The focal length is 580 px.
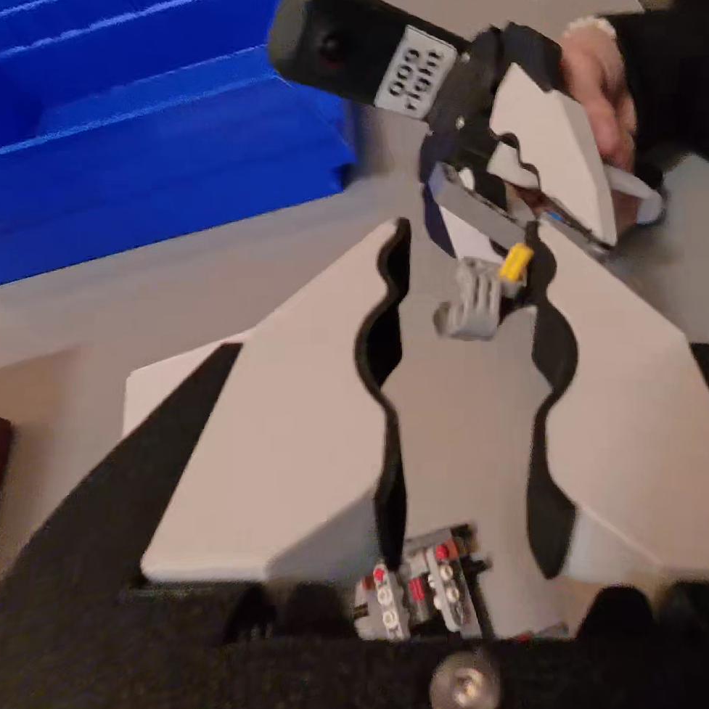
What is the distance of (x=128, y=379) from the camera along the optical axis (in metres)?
0.371

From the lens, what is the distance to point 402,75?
264 mm

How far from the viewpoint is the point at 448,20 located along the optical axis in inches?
17.17

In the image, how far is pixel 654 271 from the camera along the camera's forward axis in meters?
0.281

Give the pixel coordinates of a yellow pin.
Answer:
(515, 260)

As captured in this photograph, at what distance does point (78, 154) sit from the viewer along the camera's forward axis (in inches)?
13.18

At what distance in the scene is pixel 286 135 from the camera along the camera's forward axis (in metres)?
0.330

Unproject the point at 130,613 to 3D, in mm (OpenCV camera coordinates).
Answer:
(-21, 25, 68)

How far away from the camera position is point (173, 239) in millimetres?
415

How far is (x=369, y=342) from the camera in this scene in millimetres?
99
